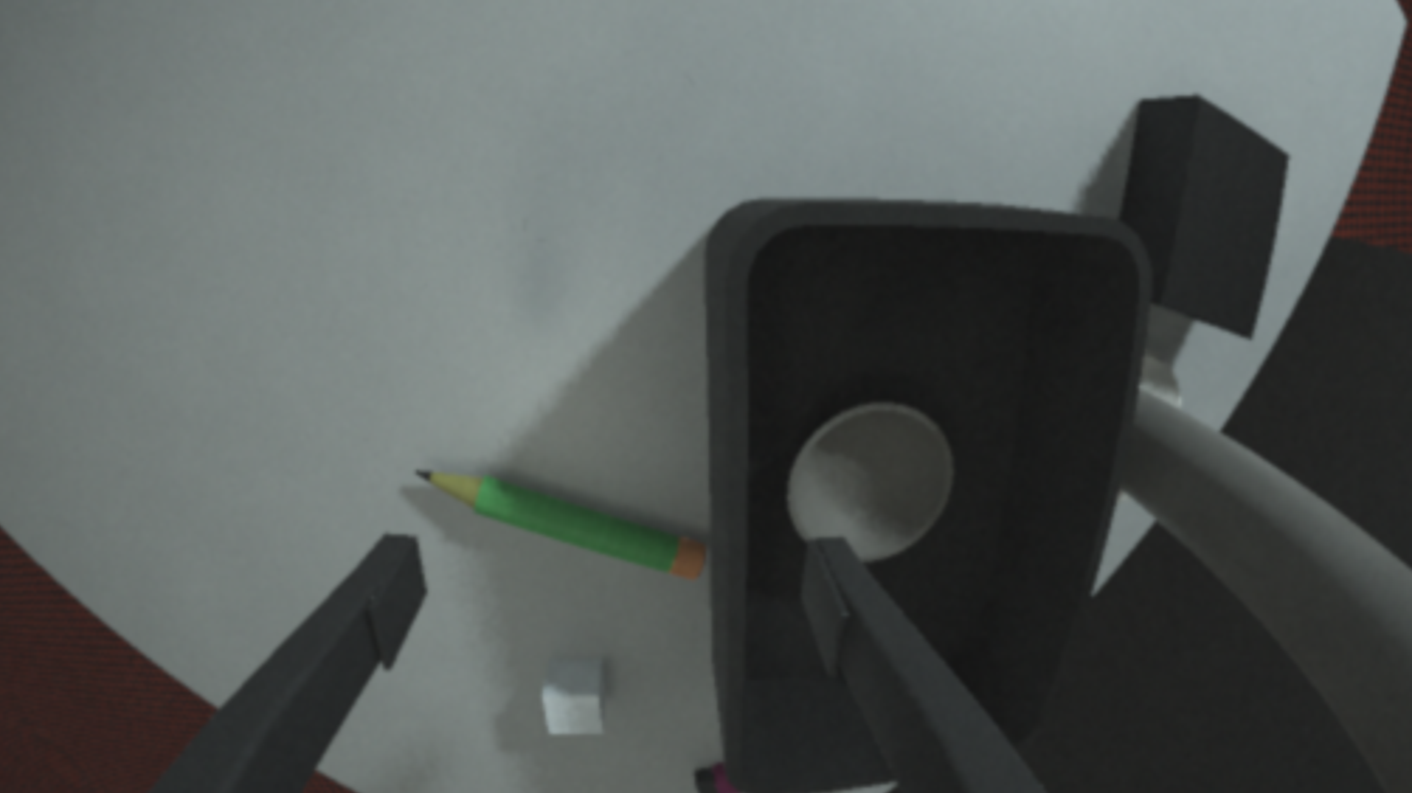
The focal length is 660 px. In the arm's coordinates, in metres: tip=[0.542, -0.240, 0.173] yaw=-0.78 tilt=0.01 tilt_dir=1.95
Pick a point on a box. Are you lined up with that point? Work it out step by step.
Box: at (1205, 209)
Where the gripper would land: (627, 410)
Error right in the picture ≈ 0.262 m
Error up in the picture ≈ 0.114 m
Picture right, in the arm's axes = (cos(yaw), sin(yaw)) = (cos(-0.78), sin(-0.78)) = (0.711, -0.703)
Picture up, in the arm's axes = (-sin(yaw), cos(yaw)) = (0.703, 0.711)
Move = error right × picture right + error up × picture up = 0.262 × (0.711, -0.703) + 0.114 × (0.703, 0.711) = (0.266, -0.103) m
New position = tip + move = (0.542, -0.240) + (0.266, -0.103) = (0.808, -0.343) m
Distance to move = √(0.266² + (-0.103)²) = 0.285 m
Lined up (within 0.02 m)? 0.285 ≥ 0.02, so no
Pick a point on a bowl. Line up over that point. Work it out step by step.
Bowl: at (870, 479)
Where the gripper would land: (627, 410)
Error right in the picture ≈ 0.115 m
Error up in the picture ≈ -0.032 m
Picture right, in the arm's axes = (cos(yaw), sin(yaw)) = (cos(-0.78), sin(-0.78)) = (0.711, -0.703)
Picture up, in the arm's axes = (-sin(yaw), cos(yaw)) = (0.703, 0.711)
Move = error right × picture right + error up × picture up = 0.115 × (0.711, -0.703) + (-0.032) × (0.703, 0.711) = (0.059, -0.104) m
New position = tip + move = (0.542, -0.240) + (0.059, -0.104) = (0.601, -0.344) m
Distance to move = √(0.059² + (-0.104)²) = 0.120 m
Lined up to begin with (within 0.02 m)? 0.120 ≥ 0.02, so no
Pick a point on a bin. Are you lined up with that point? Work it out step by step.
Bin: at (1008, 414)
Where the gripper would land: (627, 410)
Error right in the picture ≈ 0.188 m
Error up in the picture ≈ -0.001 m
Picture right, in the arm's axes = (cos(yaw), sin(yaw)) = (cos(-0.78), sin(-0.78)) = (0.711, -0.703)
Picture up, in the arm's axes = (-sin(yaw), cos(yaw)) = (0.703, 0.711)
Move = error right × picture right + error up × picture up = 0.188 × (0.711, -0.703) + (-0.001) × (0.703, 0.711) = (0.133, -0.133) m
New position = tip + move = (0.542, -0.240) + (0.133, -0.133) = (0.675, -0.373) m
Distance to move = √(0.133² + (-0.133)²) = 0.188 m
Lined up (within 0.02 m)? 0.188 ≥ 0.02, so no
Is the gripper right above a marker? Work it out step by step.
Marker: at (575, 524)
Where the gripper would land: (627, 410)
Error right in the picture ≈ -0.024 m
Error up in the picture ≈ -0.049 m
Picture right, in the arm's axes = (cos(yaw), sin(yaw)) = (cos(-0.78), sin(-0.78)) = (0.711, -0.703)
Picture up, in the arm's axes = (-sin(yaw), cos(yaw)) = (0.703, 0.711)
Move = error right × picture right + error up × picture up = -0.024 × (0.711, -0.703) + (-0.049) × (0.703, 0.711) = (-0.052, -0.018) m
New position = tip + move = (0.542, -0.240) + (-0.052, -0.018) = (0.490, -0.258) m
Distance to move = √((-0.052)² + (-0.018)²) = 0.055 m
Lined up (within 0.02 m)? 0.055 ≥ 0.02, so no
